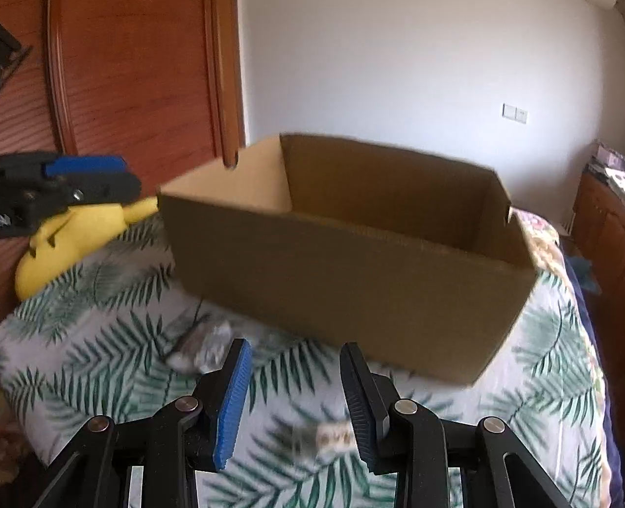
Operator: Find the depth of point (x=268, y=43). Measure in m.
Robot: It's about 1.815 m away.
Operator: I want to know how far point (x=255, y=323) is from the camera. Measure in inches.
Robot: Close to 11.0 in.
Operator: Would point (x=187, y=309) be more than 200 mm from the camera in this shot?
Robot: yes
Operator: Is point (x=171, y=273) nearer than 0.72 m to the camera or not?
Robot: yes
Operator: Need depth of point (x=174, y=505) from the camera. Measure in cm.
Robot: Close to 3.8 cm.
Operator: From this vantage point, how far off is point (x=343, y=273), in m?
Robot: Point (x=343, y=273) sits about 0.202 m away.
